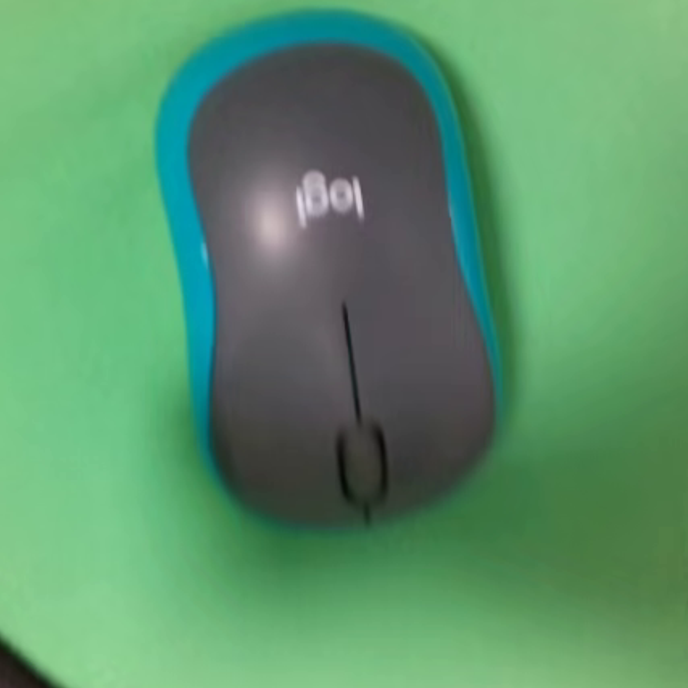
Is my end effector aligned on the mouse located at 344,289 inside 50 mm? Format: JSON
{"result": true}
